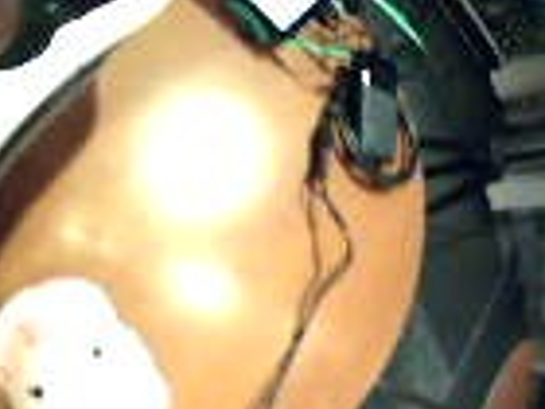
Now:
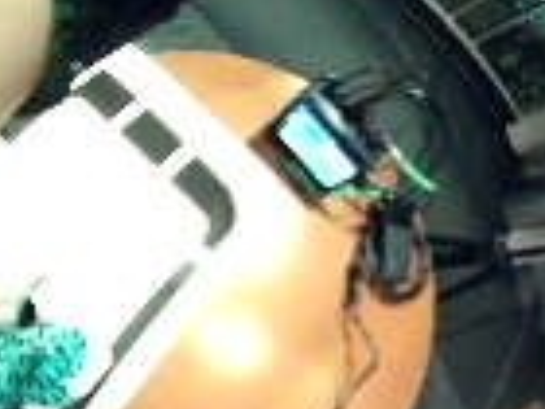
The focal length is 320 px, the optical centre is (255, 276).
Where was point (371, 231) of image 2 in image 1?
[342, 91]
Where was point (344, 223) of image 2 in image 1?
[307, 81]
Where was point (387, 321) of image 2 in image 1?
[363, 209]
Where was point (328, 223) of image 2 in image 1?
[287, 80]
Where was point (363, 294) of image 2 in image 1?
[332, 165]
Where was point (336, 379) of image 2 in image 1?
[301, 281]
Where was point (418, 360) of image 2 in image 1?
[407, 265]
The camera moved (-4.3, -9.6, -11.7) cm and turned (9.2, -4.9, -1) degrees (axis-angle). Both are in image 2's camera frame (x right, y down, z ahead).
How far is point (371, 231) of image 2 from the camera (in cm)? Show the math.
In image 1: (342, 91)
Lens distortion: too large to triangulate
Depth ≈ 47.7 cm
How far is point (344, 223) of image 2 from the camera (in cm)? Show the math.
In image 1: (307, 81)
Lens distortion: too large to triangulate
Depth ≈ 47.9 cm
